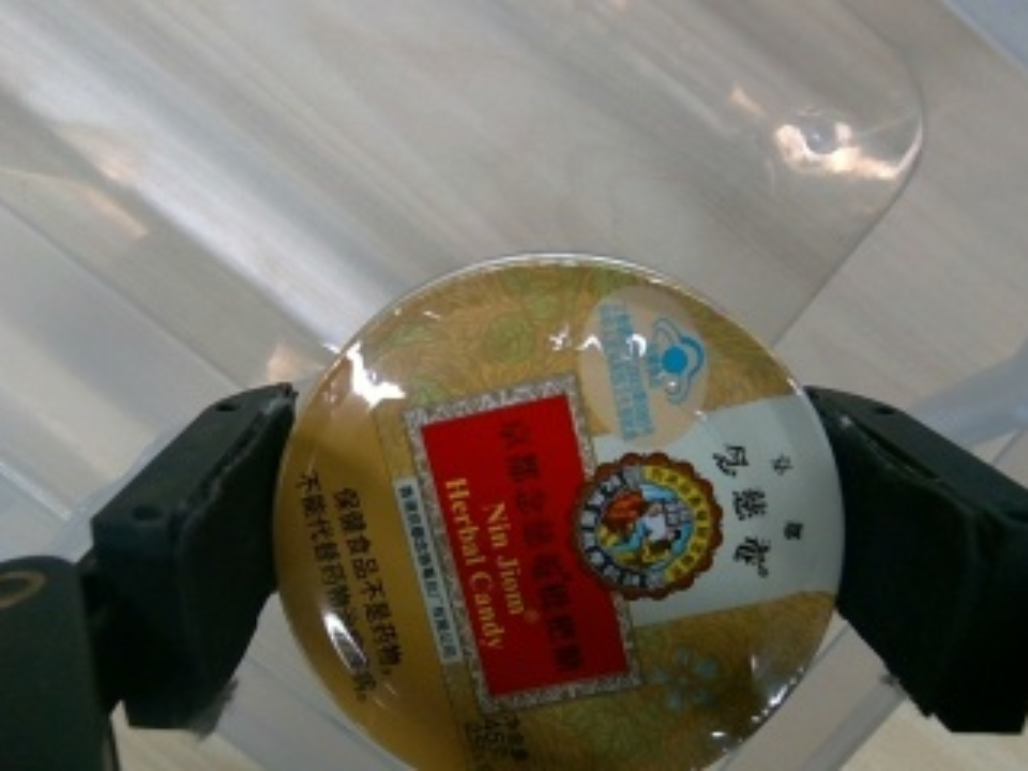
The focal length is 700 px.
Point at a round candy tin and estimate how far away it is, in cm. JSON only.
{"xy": [563, 522], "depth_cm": 7.4}
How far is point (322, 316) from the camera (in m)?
0.191
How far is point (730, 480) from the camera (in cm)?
7.5
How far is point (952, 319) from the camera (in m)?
0.189
